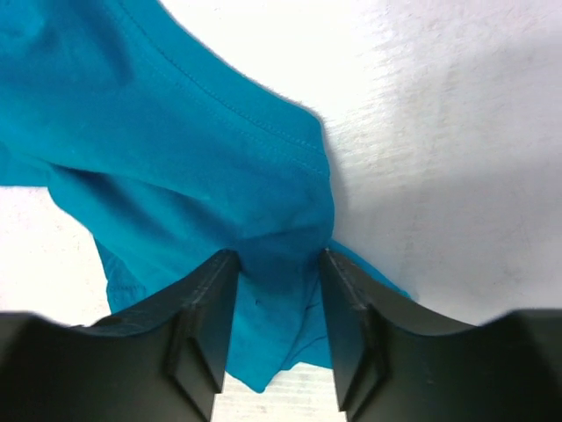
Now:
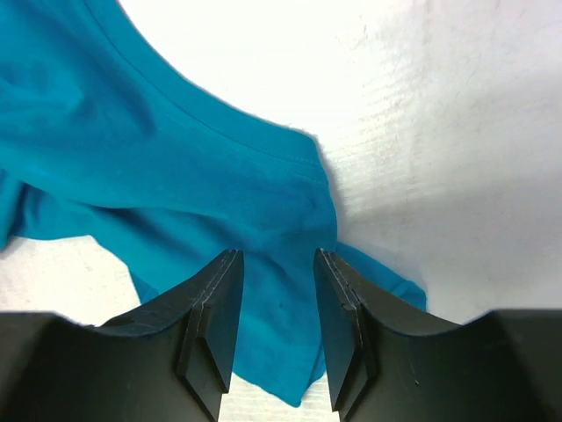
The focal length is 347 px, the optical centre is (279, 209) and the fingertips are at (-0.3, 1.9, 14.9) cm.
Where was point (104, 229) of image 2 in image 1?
[64, 190]
